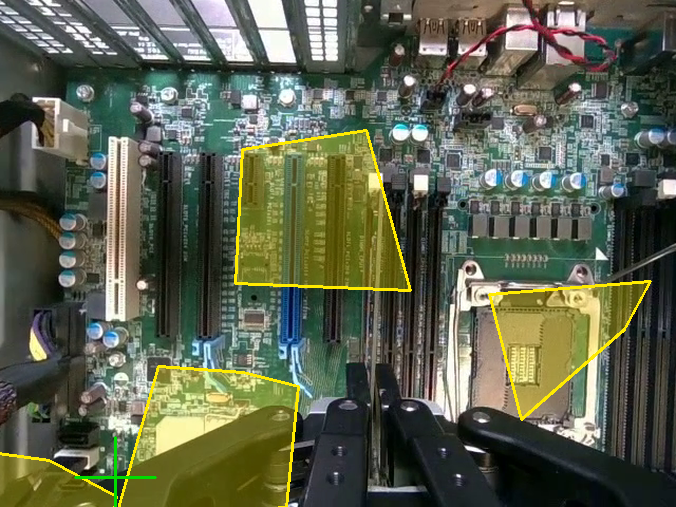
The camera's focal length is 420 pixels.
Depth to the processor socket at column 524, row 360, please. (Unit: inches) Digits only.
8.2
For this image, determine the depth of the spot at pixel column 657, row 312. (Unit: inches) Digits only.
8.1
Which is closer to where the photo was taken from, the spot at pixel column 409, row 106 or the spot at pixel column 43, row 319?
spot at pixel column 43, row 319
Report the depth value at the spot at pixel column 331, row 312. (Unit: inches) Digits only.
7.9
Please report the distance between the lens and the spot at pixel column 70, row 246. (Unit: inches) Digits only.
7.8
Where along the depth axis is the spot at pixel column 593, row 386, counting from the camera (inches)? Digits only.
8.2
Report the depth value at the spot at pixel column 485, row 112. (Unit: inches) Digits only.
7.7
